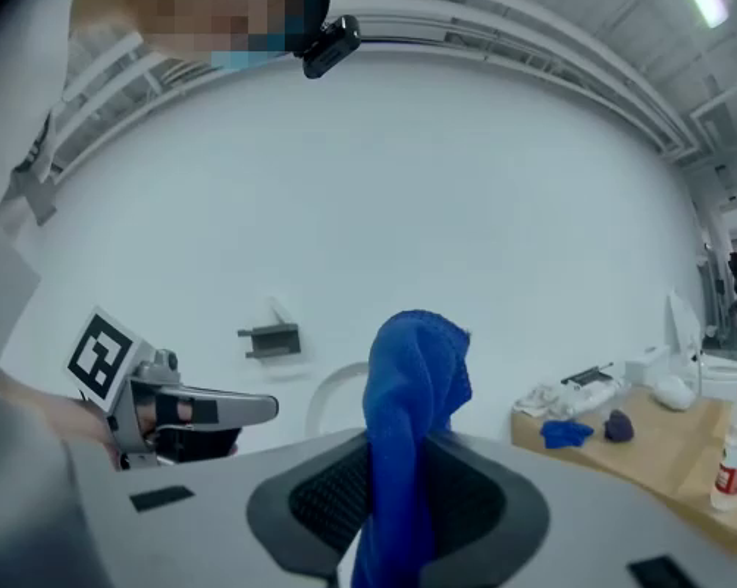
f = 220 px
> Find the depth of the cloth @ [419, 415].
3.5 in
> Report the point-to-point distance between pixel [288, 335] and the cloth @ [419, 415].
25.4 in
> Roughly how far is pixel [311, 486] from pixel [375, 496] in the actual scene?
1.8 in
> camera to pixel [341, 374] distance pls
21.0 in
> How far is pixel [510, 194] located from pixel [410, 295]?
24.4 in
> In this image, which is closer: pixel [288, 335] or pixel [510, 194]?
pixel [288, 335]
